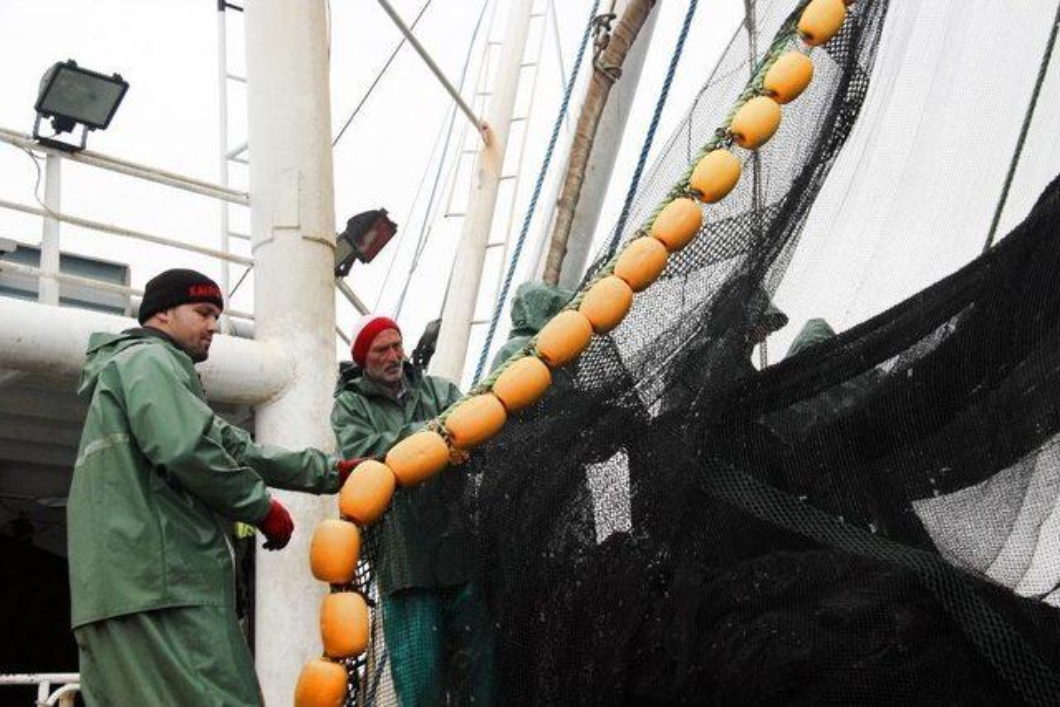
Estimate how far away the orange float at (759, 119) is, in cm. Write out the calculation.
Opposite edges: (735, 143), (777, 102)
True size ≈ 13.8 cm
Size in pixels = √((777 - 735)² + (143 - 102)²) = 59 px
Focal length ≈ 1460 px
Depth = focal length · true size / size in pixels = 1460 · 13.8 / 59 = 341.5 cm
